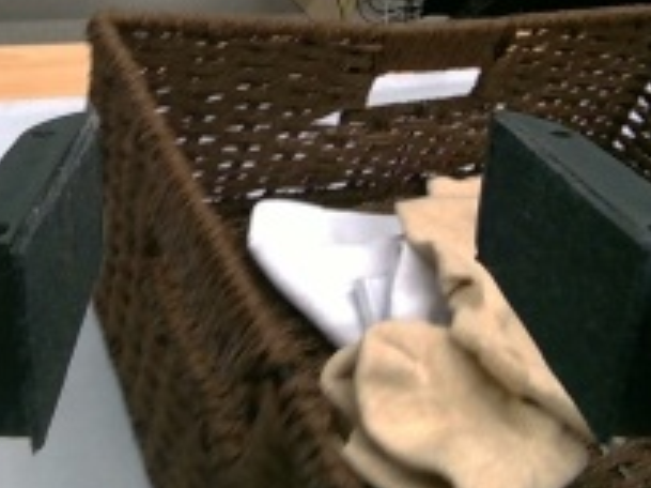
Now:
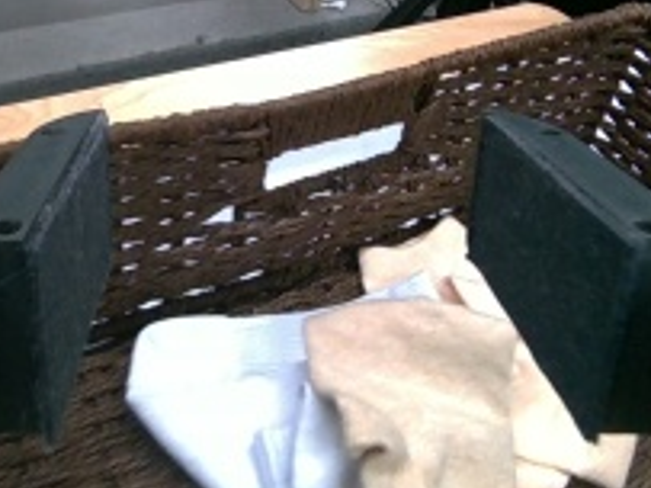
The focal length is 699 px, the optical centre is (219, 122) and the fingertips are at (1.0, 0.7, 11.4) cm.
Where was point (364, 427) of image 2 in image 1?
[457, 264]
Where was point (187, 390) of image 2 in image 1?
[297, 247]
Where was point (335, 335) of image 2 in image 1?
[424, 215]
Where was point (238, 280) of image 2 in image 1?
[326, 188]
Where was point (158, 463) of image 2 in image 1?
[272, 299]
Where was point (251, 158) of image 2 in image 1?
[364, 70]
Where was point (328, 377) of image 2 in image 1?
[422, 238]
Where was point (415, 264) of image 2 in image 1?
[474, 194]
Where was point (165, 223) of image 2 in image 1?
[288, 114]
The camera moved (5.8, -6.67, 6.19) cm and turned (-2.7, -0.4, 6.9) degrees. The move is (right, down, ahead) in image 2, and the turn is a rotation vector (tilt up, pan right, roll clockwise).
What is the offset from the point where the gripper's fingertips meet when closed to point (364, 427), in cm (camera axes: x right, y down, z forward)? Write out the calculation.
Same point in image 1: (457, 264)
Lens distortion: small
With the camera's turn undone = (457, 264) rotated by (2.7, 0.4, -6.9) degrees = (474, 201)
Shift in y = 201 - 427 = -226 px
Pixels from centre = 201 - 122 = 79 px
Depth = (focal length · move down - pixels from centre · move ahead) / shift = (699 · (-6.67) - 79 · 6.19) / (-226) = (-4662.33 - 489.01) / (-226) = -5151.34 / (-226) = 22.8 cm
Right of the camera = (x - centre x) · depth / focal length = (364 - 219) · 22.8 / 699 = 4.7 cm
Down from the camera = (y - centre y) · depth / focal length = (427 - 122) · 22.8 / 699 = 9.9 cm
From the fingertips = (right, down, depth) - fingertips = (4.7, 9.9, 22.8) - (1.0, 0.7, 11.4) = (3.7, 9.2, 11.4) cm
Would closing now pinch that exact spot? no
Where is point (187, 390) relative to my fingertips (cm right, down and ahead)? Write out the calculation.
Same point in image 1: (297, 247)
Lens distortion: small
With the camera's turn undone = (297, 247) rotated by (2.7, 0.4, -6.9) degrees = (314, 203)
Shift in y = 203 - 390 = -187 px
Pixels from centre = 203 - 122 = 81 px
Depth = (focal length · move down - pixels from centre · move ahead) / shift = (699 · (-6.67) - 81 · 6.19) / (-187) = (-4662.33 - 501.39) / (-187) = -5163.72 / (-187) = 27.6 cm
Right of the camera = (x - centre x) · depth / focal length = (187 - 219) · 27.6 / 699 = -1.3 cm
Down from the camera = (y - centre y) · depth / focal length = (390 - 122) · 27.6 / 699 = 10.6 cm
From the fingertips = (right, down, depth) - fingertips = (-1.3, 10.6, 27.6) - (1.0, 0.7, 11.4) = (-2.3, 9.9, 16.2) cm
Would closing now pinch that exact spot? no
